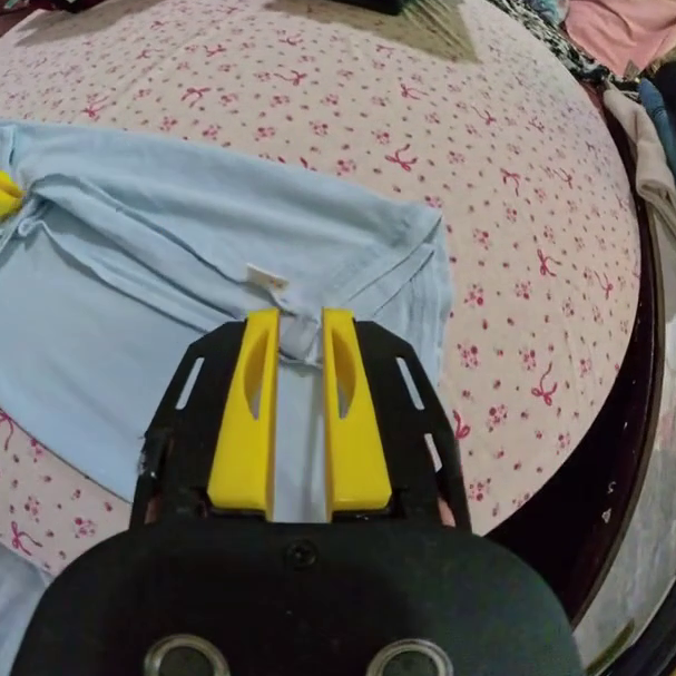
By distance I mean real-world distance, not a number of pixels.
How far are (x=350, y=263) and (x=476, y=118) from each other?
0.733 feet

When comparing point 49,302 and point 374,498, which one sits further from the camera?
point 49,302

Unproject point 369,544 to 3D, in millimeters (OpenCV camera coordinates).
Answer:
(7, 37, 50)

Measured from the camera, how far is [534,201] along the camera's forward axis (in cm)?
23.5

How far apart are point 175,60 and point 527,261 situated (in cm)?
37.8

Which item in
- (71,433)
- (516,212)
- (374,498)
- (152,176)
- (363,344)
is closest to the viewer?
(374,498)

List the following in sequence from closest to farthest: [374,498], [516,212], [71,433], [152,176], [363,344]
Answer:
1. [374,498]
2. [363,344]
3. [71,433]
4. [152,176]
5. [516,212]

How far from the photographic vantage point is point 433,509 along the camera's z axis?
61 mm

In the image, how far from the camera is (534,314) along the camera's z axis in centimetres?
20.9

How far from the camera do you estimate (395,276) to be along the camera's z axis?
18.9 centimetres

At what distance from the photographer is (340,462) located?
6.8 centimetres

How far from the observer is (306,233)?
0.185 meters

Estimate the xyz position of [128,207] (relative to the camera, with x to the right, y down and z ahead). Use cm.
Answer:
(-13.9, -8.7, 16.6)

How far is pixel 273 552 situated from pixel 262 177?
0.675 feet

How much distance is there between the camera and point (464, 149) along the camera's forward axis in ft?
0.763

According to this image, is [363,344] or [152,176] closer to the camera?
[363,344]

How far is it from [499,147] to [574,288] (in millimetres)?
146

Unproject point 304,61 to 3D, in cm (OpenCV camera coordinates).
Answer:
(-2.4, -26.6, 22.8)

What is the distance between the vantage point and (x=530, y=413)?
0.193 metres

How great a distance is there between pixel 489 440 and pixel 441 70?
1.198 ft

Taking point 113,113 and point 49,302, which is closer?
point 49,302

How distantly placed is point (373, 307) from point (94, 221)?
0.637ft

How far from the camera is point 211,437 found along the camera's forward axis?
0.227 ft
